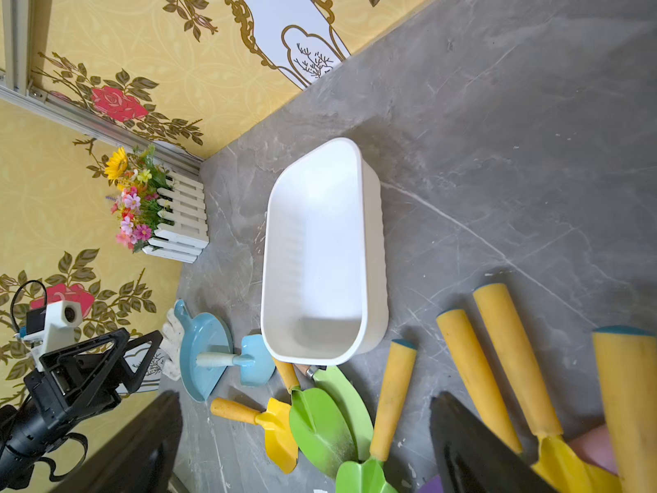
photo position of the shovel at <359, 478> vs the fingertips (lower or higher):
lower
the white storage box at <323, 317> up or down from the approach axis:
down
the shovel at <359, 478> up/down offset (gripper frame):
21.2 cm down
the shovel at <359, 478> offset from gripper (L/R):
5.5 cm right
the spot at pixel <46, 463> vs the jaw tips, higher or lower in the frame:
lower
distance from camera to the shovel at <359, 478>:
26.3 cm
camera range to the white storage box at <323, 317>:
36.6 cm
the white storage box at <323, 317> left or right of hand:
right
